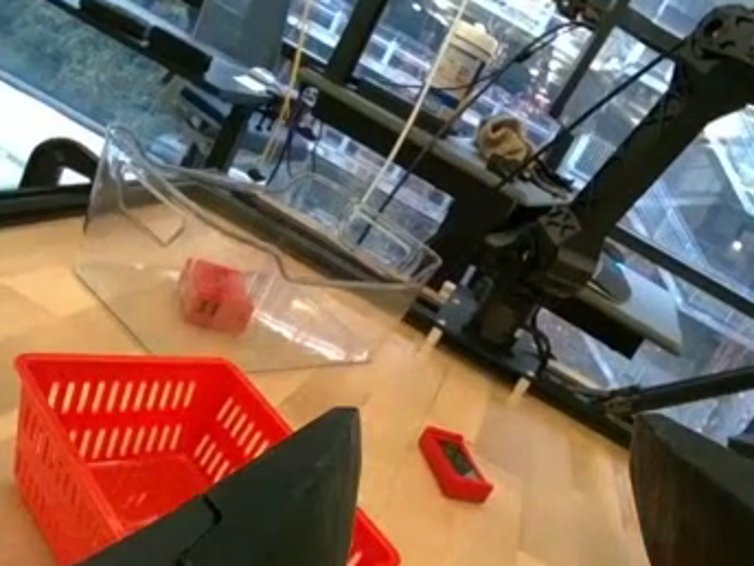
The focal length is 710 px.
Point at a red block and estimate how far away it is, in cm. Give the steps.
Position in the image: (457, 474)
Edges: (428, 427), (475, 501)
Span in the image = sqrt((475 - 428)^2 + (501 - 427)^2) = 88 px
Real span: about 6.7 cm
Distance = focal length * real span / span in the image = 710 * 6.7 / 88 = 54.1 cm
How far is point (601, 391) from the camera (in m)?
0.785
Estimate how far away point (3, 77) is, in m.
3.527
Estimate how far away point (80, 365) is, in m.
0.315
